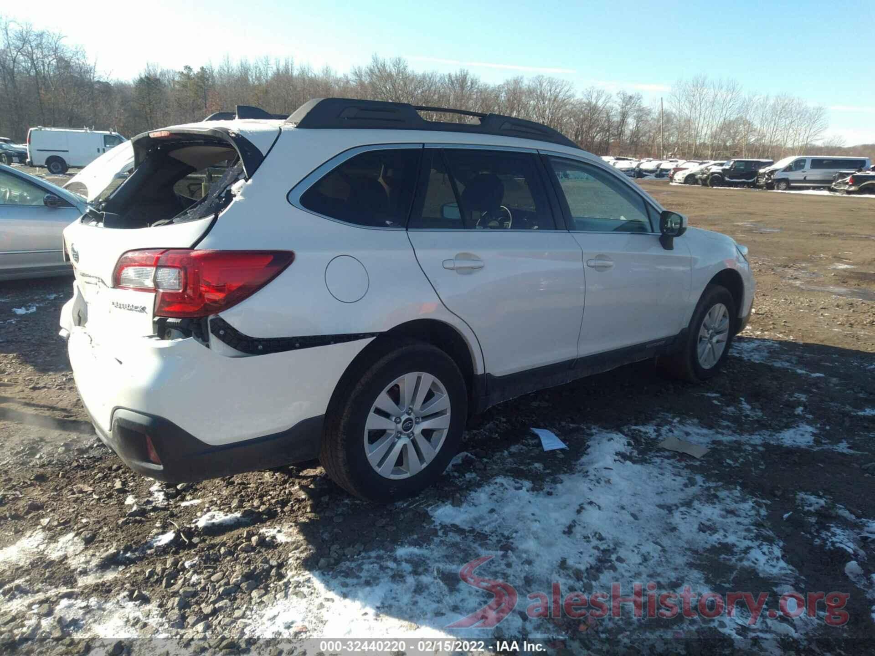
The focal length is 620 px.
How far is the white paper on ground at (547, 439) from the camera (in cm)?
393.4
